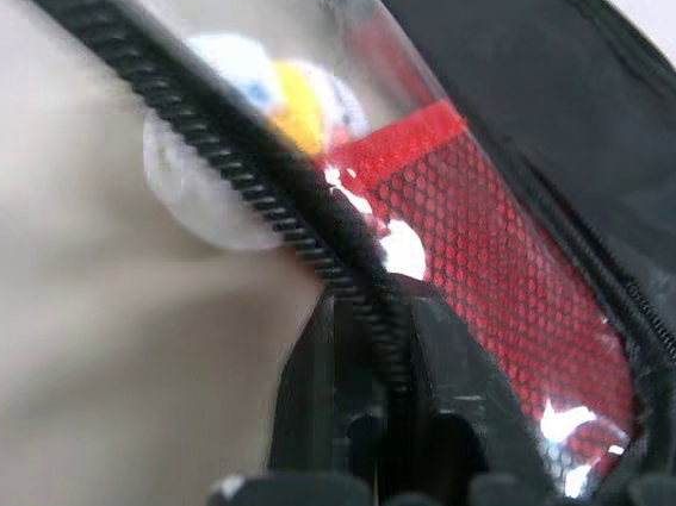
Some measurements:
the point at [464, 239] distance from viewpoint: 12.2 cm
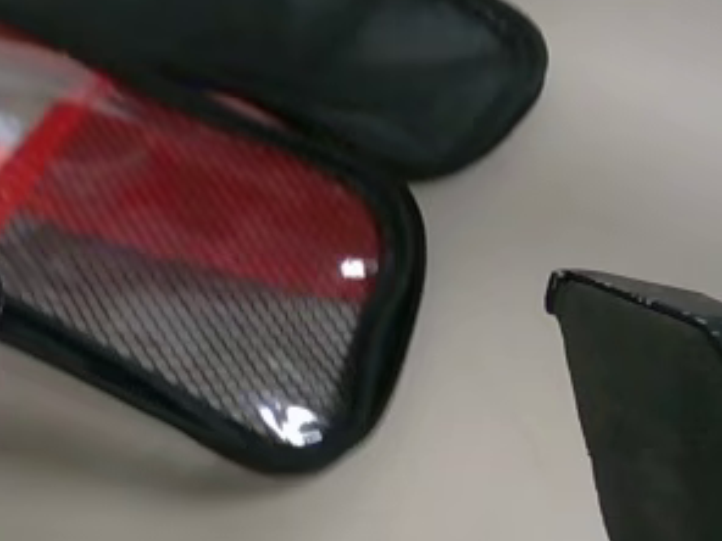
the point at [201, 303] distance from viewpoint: 24.7 cm
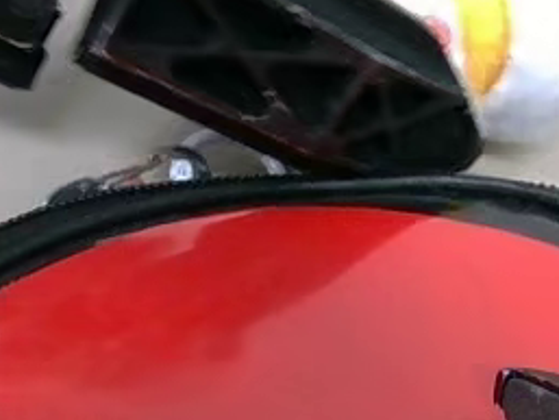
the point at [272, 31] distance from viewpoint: 13.3 cm
